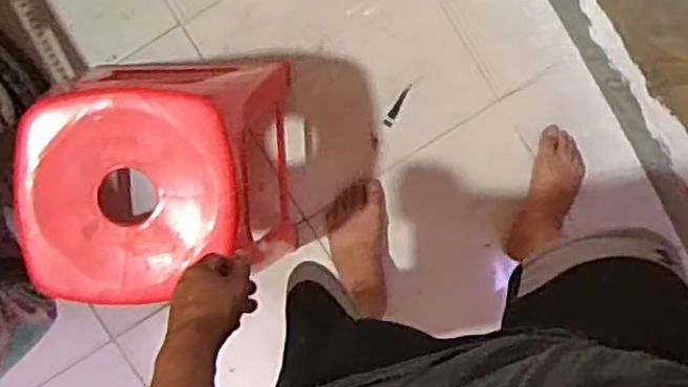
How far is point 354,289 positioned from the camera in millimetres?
1291

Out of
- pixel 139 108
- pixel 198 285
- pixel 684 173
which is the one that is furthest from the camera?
pixel 684 173

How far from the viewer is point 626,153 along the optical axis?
1283mm

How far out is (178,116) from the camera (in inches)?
32.32

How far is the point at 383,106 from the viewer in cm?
129.9

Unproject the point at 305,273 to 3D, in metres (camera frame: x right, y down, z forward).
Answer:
(-0.044, 0.092, 0.858)

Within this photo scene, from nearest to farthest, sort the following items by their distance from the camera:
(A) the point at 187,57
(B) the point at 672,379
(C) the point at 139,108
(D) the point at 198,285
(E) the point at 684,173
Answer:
(B) the point at 672,379, (D) the point at 198,285, (C) the point at 139,108, (E) the point at 684,173, (A) the point at 187,57

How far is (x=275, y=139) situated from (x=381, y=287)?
0.32 metres

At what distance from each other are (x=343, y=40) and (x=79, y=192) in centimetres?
60.0

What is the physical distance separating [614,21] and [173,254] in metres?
0.71

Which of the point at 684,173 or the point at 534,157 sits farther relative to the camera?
the point at 534,157

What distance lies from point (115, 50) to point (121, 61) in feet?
0.07

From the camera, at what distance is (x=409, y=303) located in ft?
4.33

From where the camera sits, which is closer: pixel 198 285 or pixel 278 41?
pixel 198 285

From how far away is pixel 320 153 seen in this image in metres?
1.29

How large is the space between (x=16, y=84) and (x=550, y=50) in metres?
0.88

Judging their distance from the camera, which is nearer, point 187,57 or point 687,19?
point 687,19

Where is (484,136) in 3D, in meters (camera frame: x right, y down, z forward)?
(0.253, -0.103, 1.312)

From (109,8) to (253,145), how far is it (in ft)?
1.15

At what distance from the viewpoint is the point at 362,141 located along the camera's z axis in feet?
4.37

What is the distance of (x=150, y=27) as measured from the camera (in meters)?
1.25

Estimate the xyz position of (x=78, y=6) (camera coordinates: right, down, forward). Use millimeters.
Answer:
(-441, -311, 1214)

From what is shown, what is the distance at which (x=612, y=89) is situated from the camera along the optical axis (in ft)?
4.07
